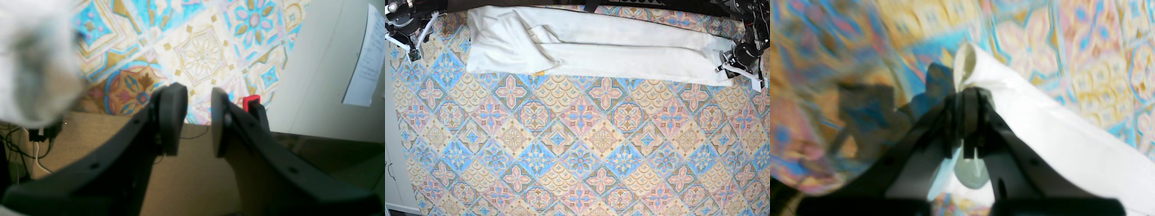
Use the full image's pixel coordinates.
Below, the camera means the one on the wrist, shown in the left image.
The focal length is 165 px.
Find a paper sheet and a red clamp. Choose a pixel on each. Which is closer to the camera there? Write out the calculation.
Paper sheet: at (364, 60), depth ≈ 35.3 cm
Red clamp: at (250, 98), depth ≈ 25.7 cm
Comparison: 25.7 < 35.3
Answer: red clamp
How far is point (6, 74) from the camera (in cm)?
14.8
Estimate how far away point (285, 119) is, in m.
0.318
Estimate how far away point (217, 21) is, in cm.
20.3
